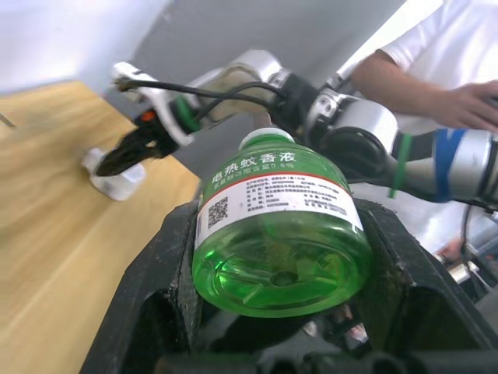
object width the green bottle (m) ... 0.037
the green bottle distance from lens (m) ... 0.064
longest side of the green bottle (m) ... 0.058
